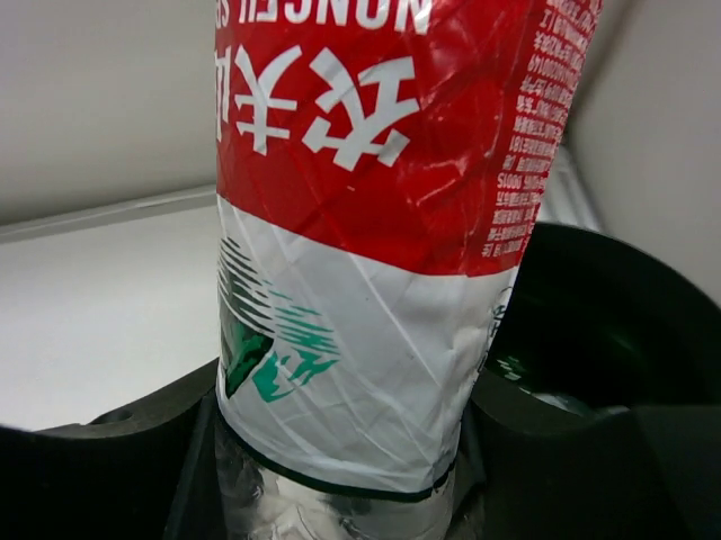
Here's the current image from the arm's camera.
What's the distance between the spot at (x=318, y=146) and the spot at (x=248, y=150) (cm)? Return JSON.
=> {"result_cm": 1.2}
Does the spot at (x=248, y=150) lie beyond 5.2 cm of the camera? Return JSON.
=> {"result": true}
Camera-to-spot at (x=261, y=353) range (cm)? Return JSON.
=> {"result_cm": 7.5}
